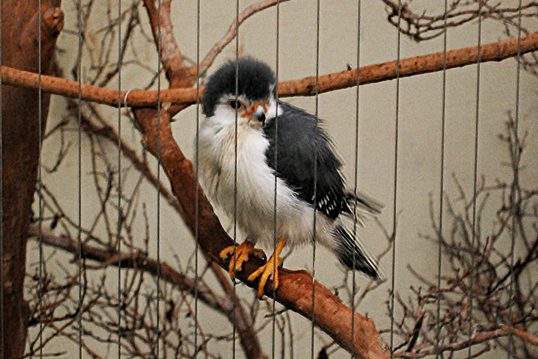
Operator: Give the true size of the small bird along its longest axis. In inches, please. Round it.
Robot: I make the small bird about 7 inches.
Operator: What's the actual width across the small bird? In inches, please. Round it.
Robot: About 4 inches, judging by the image.
